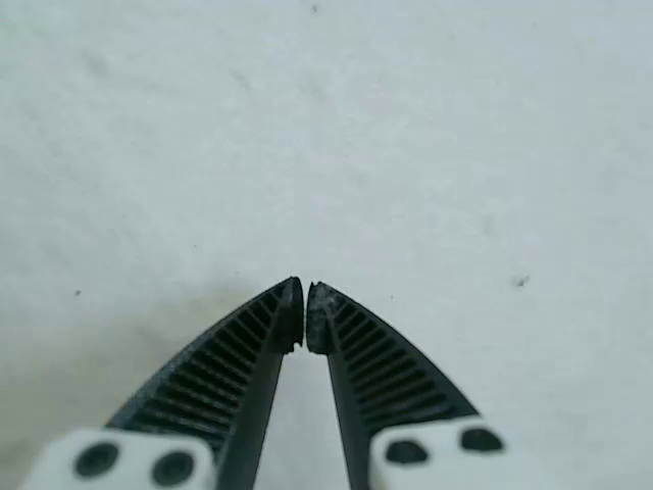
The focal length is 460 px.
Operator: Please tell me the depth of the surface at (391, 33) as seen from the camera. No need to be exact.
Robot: 17 cm
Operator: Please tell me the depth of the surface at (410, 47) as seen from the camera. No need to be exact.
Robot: 17 cm
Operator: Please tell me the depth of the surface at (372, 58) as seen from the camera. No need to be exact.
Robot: 17 cm
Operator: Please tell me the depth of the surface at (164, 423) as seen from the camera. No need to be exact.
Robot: 9 cm
